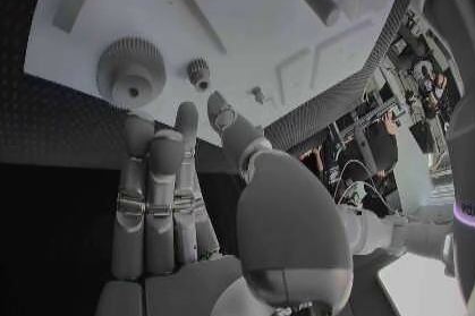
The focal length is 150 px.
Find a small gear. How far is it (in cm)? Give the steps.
Pixel: (198, 73)
Edge pixels: (188, 78), (209, 72)
Size in pixels = √((209 − 188)² + (78 − 72)²) = 22 px
Real size ≈ 2.1 cm
Distance = focal length × real size ÷ size in pixels = 150 × 2.1 ÷ 22 = 14.3 cm
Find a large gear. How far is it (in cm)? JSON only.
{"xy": [130, 70], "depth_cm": 9.4}
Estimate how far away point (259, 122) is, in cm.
32.1
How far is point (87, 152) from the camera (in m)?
0.17
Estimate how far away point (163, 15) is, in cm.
8.5
